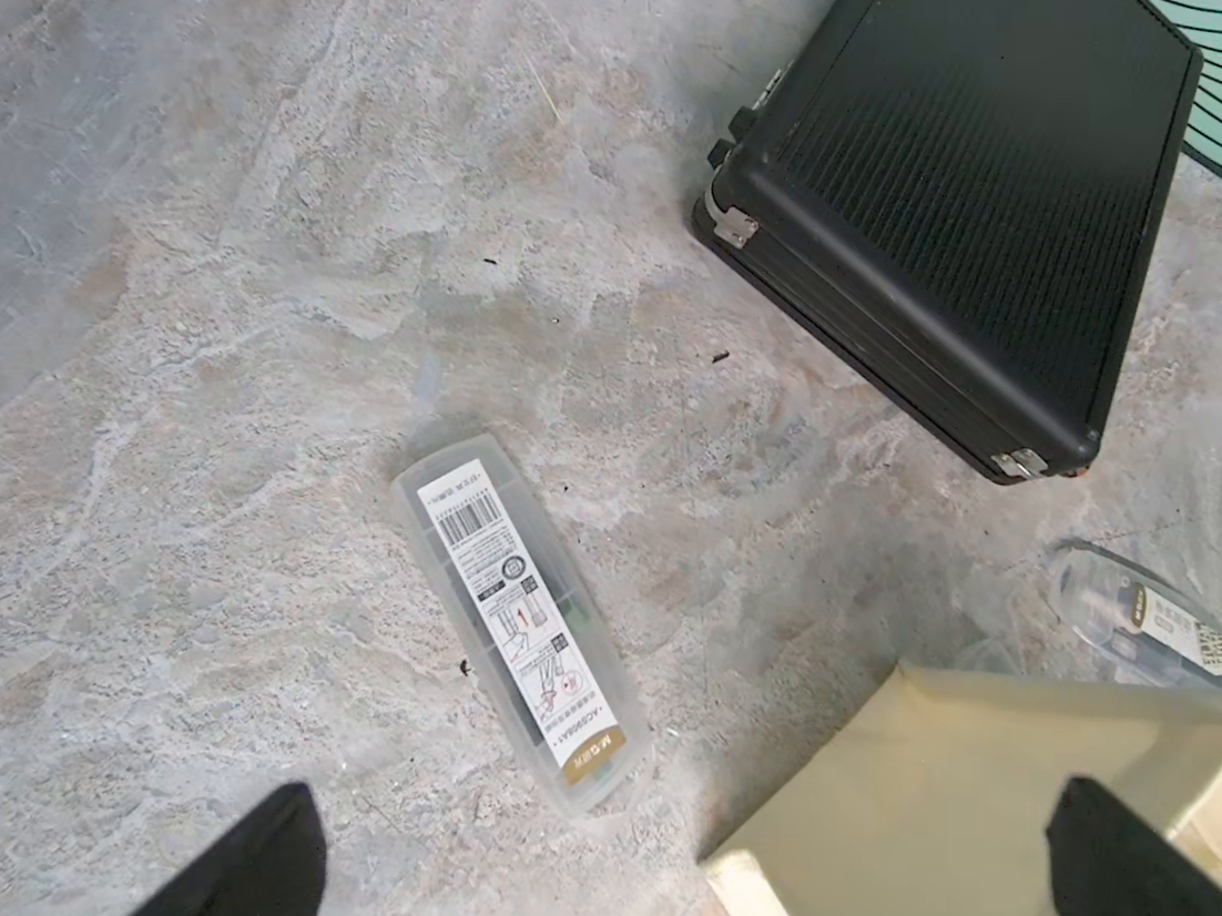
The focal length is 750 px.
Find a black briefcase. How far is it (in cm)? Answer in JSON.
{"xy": [933, 197], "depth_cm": 34.5}
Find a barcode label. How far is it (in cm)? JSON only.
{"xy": [474, 512], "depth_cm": 27.4}
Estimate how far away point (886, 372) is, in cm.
35.8
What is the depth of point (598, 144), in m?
0.358
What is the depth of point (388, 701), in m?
0.264
